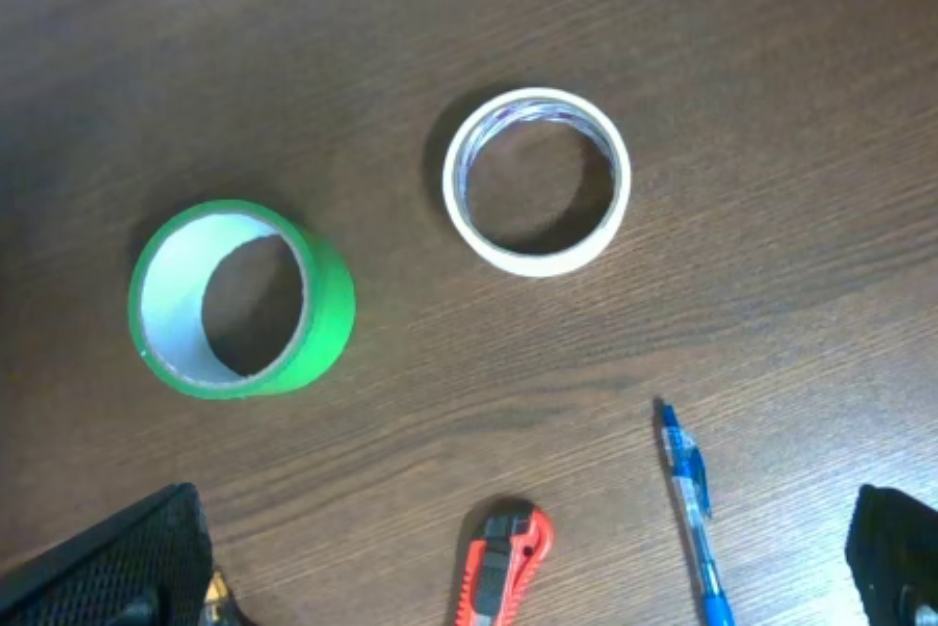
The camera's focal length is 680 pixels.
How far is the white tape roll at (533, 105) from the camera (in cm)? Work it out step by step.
Actual size ≈ 9.2 cm
Edge pixels: (536, 88), (536, 275)
Size in pixels = 275 - 88 = 187 px
Distance from the camera = focal length · actual size / size in pixels = 680 · 9.2 / 187 = 33.5 cm
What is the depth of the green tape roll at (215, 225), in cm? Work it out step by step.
Actual size ≈ 8.7 cm
Edge pixels: (242, 202), (242, 396)
Size in pixels = 396 - 202 = 194 px
Distance from the camera = focal length · actual size / size in pixels = 680 · 8.7 / 194 = 30.5 cm
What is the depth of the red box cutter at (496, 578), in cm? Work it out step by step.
Actual size ≈ 2.8 cm
Edge pixels: (467, 565), (522, 590)
Size in pixels = √((522 - 467)² + (590 - 565)²) = 60 px
Distance from the camera = focal length · actual size / size in pixels = 680 · 2.8 / 60 = 31.7 cm
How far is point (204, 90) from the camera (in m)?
0.372
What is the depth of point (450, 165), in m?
0.328
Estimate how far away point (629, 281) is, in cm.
34.1
